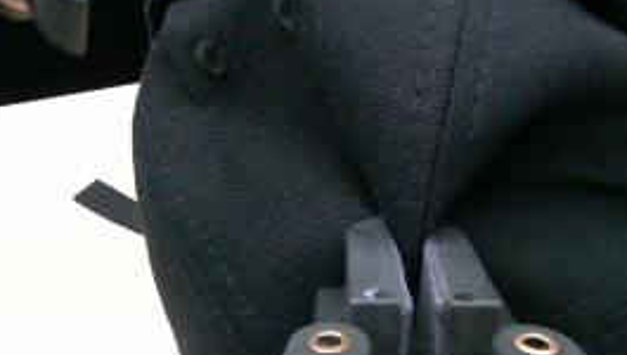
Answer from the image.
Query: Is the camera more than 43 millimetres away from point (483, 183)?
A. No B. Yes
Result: B.
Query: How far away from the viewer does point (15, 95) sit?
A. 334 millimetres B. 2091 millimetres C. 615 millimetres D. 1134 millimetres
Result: D.
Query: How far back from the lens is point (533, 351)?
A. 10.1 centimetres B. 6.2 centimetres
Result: B.
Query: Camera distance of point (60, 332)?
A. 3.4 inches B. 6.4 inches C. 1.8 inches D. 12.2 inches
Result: D.
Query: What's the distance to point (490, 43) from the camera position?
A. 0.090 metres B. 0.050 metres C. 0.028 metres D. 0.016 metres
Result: A.
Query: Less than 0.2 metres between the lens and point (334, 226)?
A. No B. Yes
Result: B.
